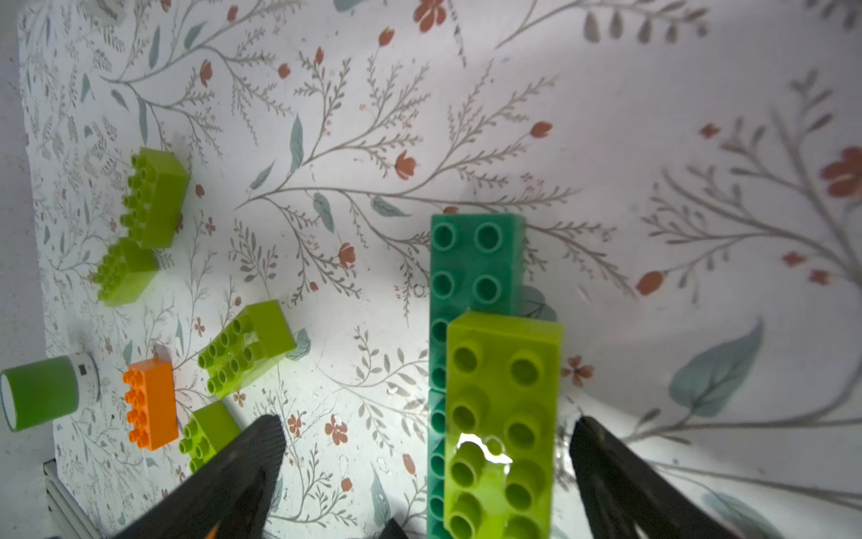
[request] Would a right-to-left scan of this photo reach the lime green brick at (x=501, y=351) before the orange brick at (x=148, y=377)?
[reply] yes
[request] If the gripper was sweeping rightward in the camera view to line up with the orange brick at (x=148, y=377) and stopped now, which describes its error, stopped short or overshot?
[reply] overshot
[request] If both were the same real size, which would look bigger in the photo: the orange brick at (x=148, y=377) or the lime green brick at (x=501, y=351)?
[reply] the lime green brick
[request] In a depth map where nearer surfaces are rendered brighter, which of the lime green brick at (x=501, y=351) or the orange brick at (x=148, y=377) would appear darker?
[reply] the orange brick
